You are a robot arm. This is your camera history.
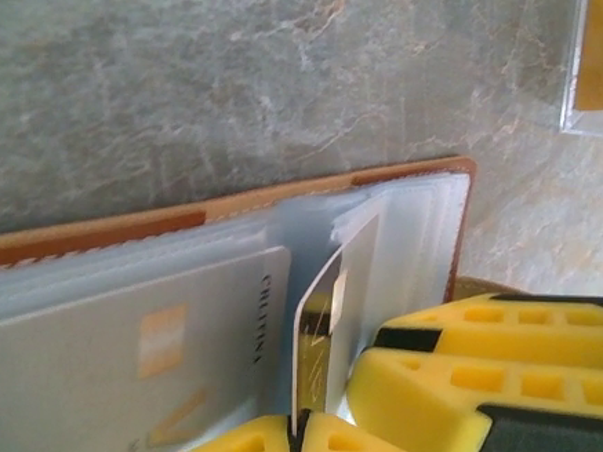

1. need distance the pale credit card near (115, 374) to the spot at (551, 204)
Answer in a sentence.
The distance of the pale credit card near (115, 374) from the spot at (551, 204) is about 21.8 cm.
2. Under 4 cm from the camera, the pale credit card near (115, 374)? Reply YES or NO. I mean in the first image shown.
NO
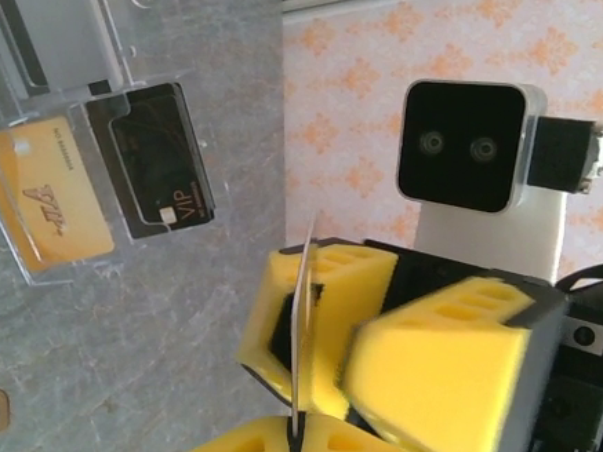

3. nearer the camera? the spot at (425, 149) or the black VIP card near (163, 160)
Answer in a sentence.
For the spot at (425, 149) versus the black VIP card near (163, 160), closer to the camera is the spot at (425, 149).
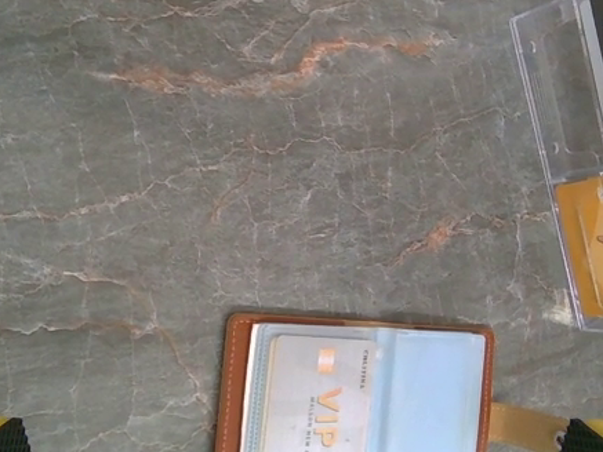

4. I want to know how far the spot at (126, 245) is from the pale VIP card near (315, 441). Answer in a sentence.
The spot at (126, 245) and the pale VIP card near (315, 441) sit about 12.1 cm from each other.
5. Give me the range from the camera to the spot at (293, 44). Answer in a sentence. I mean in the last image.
From where the picture was taken, the spot at (293, 44) is about 25.4 cm away.
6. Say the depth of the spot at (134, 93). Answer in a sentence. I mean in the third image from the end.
The spot at (134, 93) appears at a camera distance of 7.7 cm.
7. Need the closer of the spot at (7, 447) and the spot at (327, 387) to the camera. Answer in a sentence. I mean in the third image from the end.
The spot at (7, 447) and the spot at (327, 387) differ in depth, and the closer of them is the spot at (7, 447).
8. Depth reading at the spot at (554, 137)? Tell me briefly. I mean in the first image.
The depth at the spot at (554, 137) is 21.7 cm.
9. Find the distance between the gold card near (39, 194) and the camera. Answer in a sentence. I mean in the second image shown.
Relative to the camera, the gold card near (39, 194) sits at a depth of 31.3 cm.
